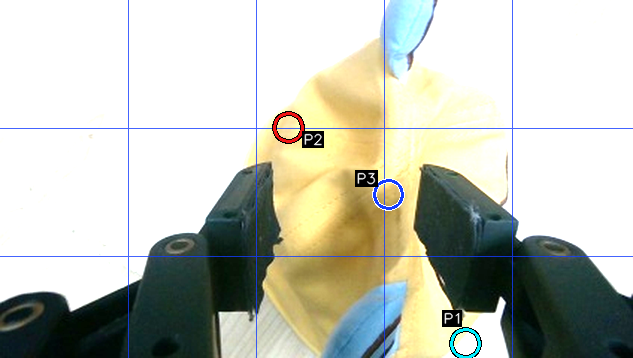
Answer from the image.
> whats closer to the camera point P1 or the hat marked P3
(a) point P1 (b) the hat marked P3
b
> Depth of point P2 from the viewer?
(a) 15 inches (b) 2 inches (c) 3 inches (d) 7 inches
d
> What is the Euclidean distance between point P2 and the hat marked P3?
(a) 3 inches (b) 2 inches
a
